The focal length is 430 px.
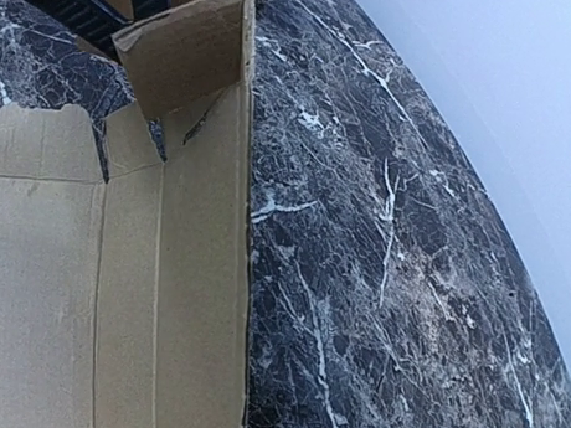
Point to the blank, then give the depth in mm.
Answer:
(25, 303), 215 mm

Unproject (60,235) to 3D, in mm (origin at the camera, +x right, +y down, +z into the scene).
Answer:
(-140, 12, 239)

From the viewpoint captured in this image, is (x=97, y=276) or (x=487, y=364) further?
(x=487, y=364)

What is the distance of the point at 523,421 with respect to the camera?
0.390 meters

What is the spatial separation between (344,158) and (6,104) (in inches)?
12.18

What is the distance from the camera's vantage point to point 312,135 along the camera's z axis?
41.2cm

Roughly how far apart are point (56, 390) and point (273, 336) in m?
0.155

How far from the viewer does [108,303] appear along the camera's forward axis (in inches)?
9.02

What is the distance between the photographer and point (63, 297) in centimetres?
22.6

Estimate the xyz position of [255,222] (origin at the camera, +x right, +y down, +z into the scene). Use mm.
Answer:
(-24, 7, 335)

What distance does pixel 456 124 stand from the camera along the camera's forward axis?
573 mm

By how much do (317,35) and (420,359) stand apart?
0.392 meters

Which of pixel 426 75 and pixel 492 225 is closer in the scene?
pixel 492 225

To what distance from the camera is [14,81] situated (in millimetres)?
287

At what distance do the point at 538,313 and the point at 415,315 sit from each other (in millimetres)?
243

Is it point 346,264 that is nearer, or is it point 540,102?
point 346,264

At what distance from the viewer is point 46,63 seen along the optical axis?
308mm

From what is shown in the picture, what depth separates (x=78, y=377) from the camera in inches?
8.40
